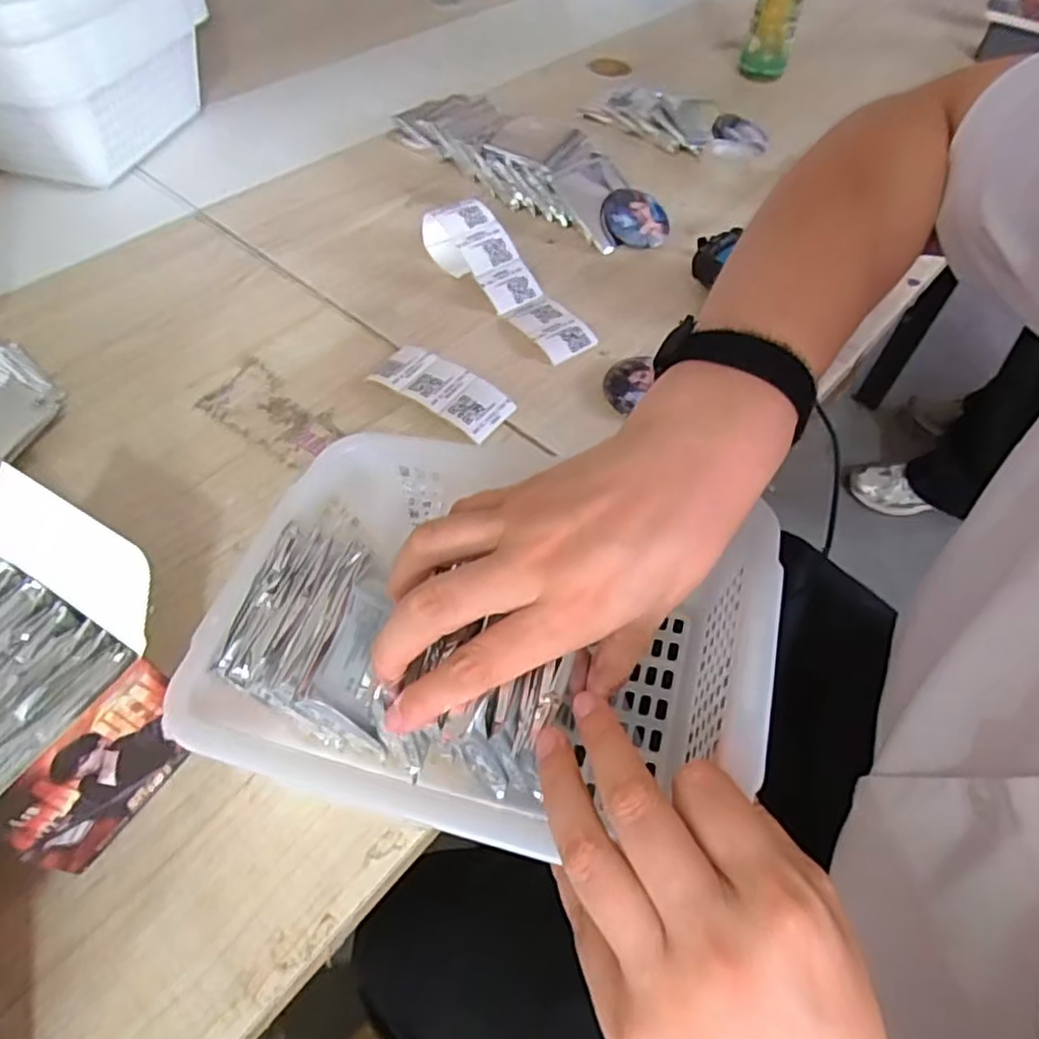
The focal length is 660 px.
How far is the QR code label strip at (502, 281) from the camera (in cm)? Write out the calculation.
Endpoints: (439, 209), (568, 361)
Actual size ≈ 18.0 cm
Apparent size = √((568 − 439)² + (361 − 209)²) = 199 px
Depth = focal length × actual size ÷ apparent size = 660 × 18.0 ÷ 199 = 59.7 cm
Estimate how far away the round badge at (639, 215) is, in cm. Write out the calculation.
Endpoints: (600, 220), (668, 220)
Actual size ≈ 7.0 cm
Apparent size = 668 − 600 = 68 px
Depth = focal length × actual size ÷ apparent size = 660 × 7.0 ÷ 68 = 67.9 cm
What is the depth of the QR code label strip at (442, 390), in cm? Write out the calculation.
Endpoints: (389, 357), (502, 425)
Actual size ≈ 10.6 cm
Apparent size = √((502 − 389)² + (425 − 357)²) = 132 px
Depth = focal length × actual size ÷ apparent size = 660 × 10.6 ÷ 132 = 53.0 cm
